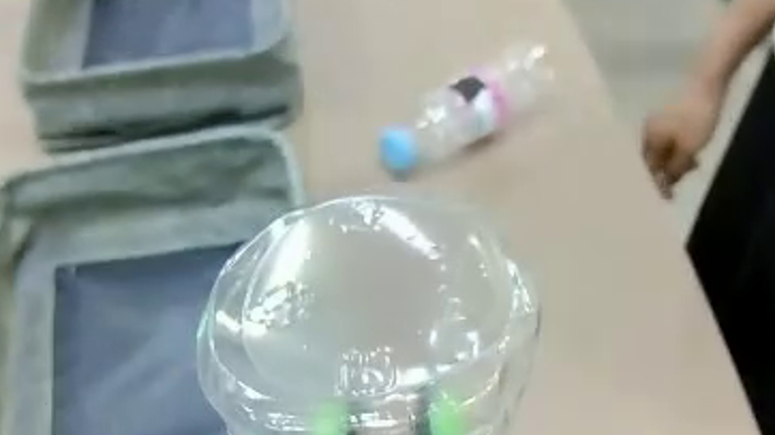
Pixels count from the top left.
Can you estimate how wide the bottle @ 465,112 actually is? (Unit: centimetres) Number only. 5.1
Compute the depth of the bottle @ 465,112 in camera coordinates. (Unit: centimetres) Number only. 59.3
